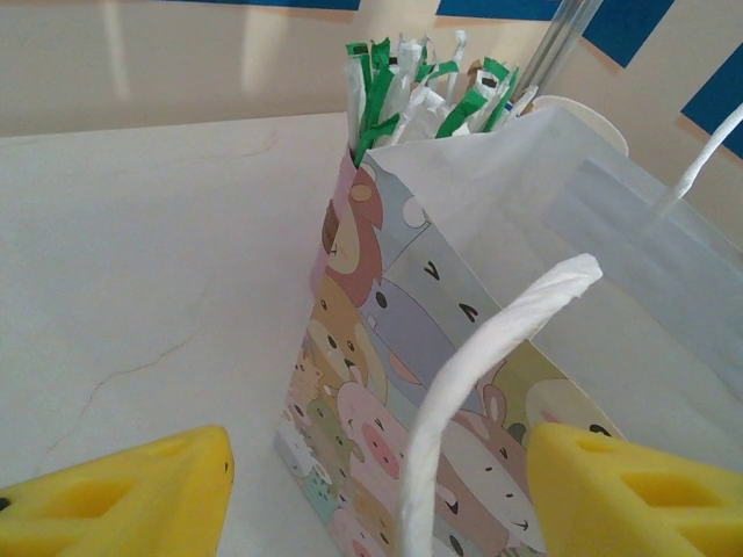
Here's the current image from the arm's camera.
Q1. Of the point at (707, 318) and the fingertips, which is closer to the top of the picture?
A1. The point at (707, 318) is nearer the top of the picture than the fingertips.

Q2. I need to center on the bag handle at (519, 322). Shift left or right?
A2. For the bag handle at (519, 322), it's right.

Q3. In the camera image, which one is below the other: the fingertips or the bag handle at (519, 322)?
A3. The fingertips appear below the bag handle at (519, 322) in the camera image.

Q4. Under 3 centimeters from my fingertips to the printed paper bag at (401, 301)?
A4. No.

